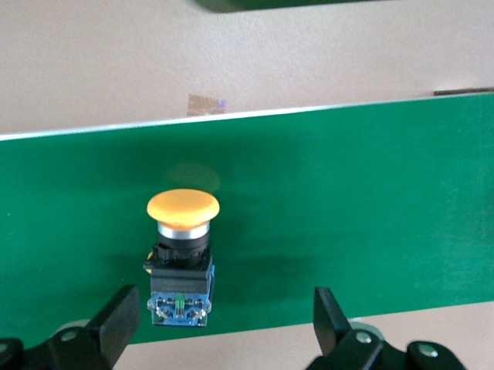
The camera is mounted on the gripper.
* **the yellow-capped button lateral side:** left
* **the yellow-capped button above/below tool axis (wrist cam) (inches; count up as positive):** 1.9
